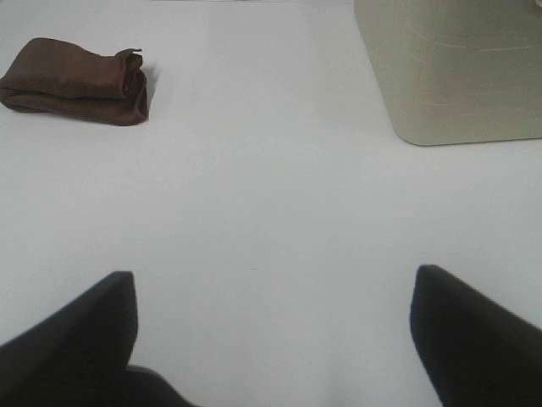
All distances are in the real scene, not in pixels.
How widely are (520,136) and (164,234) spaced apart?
382 millimetres

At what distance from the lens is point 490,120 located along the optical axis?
0.43 m

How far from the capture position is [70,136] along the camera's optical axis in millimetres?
491

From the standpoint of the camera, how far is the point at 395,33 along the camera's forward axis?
44.1cm

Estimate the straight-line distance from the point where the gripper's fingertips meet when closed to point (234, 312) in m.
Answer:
0.25

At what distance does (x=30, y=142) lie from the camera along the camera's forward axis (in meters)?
0.49

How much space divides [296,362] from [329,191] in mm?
170

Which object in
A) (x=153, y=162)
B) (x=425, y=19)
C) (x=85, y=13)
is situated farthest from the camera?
(x=85, y=13)

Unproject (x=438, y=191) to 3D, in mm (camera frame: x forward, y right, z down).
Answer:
(425, 167, 2)

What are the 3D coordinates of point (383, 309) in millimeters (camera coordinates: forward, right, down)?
(352, 93, 100)

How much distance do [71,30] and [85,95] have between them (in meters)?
0.19

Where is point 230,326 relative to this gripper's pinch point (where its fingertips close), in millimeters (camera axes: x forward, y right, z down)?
(228, -33, 81)

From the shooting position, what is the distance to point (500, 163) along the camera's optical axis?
1.460ft

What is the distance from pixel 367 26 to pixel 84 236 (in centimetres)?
42.3

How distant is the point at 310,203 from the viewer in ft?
1.38

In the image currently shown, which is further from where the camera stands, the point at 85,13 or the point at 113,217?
the point at 85,13

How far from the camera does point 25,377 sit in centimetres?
7.0

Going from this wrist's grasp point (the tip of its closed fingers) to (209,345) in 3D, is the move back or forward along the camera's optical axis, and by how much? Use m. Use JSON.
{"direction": "forward", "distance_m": 0.219}

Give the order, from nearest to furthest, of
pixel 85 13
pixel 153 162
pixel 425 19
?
pixel 425 19 < pixel 153 162 < pixel 85 13

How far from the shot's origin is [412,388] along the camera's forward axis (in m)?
0.32

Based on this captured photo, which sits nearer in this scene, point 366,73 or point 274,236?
point 274,236

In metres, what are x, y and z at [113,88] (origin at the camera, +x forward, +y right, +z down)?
(0.485, -0.179, -0.114)

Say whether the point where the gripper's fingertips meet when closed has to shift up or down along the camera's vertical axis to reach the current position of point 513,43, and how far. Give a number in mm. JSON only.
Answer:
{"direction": "up", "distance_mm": 153}

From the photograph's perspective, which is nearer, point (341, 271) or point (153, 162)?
point (341, 271)

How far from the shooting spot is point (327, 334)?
341mm

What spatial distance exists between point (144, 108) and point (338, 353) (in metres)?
0.35

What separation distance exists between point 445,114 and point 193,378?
333mm
